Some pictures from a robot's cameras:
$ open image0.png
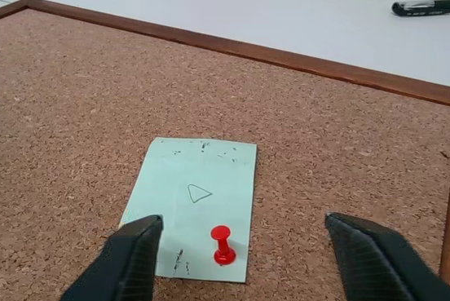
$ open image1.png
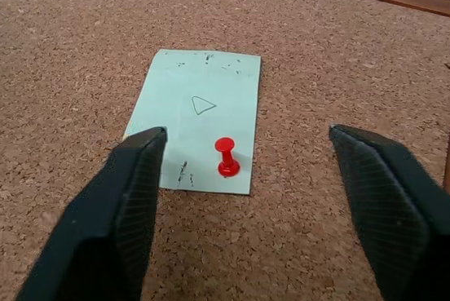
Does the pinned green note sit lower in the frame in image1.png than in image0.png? no
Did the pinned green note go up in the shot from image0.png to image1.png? yes
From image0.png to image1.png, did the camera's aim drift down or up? down
